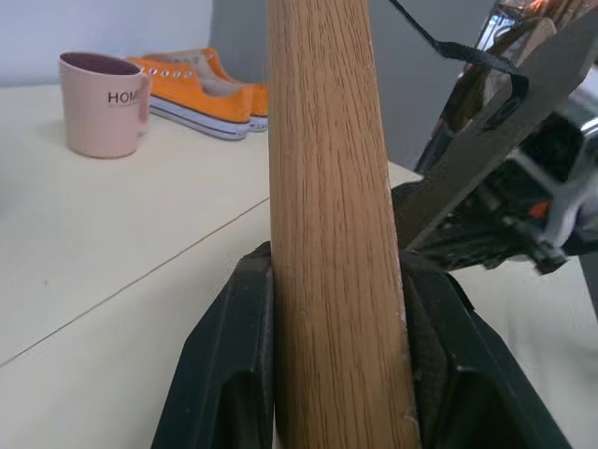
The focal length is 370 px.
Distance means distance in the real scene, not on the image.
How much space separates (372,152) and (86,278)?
0.848 feet

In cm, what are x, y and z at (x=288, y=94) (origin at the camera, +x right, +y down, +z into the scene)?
(-0.3, -3.5, 9.9)

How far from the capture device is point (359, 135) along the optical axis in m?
0.093

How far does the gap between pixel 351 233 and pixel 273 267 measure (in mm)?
21

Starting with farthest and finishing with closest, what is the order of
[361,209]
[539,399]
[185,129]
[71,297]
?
[185,129], [71,297], [361,209], [539,399]

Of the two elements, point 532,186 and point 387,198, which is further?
point 532,186

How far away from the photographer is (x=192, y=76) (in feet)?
1.926

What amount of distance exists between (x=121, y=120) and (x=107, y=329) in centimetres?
26.3

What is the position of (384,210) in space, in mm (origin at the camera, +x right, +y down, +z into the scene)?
(20, -4, 84)

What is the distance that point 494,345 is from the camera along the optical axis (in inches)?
2.43

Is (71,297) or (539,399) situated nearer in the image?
(539,399)

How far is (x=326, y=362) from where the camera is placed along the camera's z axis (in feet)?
0.231

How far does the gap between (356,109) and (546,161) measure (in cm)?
11.8

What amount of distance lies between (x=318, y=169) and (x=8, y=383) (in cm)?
22.2

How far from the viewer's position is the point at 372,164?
90mm

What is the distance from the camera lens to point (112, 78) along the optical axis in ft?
1.253

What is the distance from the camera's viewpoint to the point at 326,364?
70mm

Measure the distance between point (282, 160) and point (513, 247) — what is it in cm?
13.4

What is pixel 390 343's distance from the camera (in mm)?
71

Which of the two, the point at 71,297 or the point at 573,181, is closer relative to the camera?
the point at 573,181

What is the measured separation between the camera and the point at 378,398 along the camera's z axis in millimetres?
67

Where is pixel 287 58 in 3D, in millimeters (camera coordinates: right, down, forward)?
(-3, -47, 103)

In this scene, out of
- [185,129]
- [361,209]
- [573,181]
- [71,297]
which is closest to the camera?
[361,209]
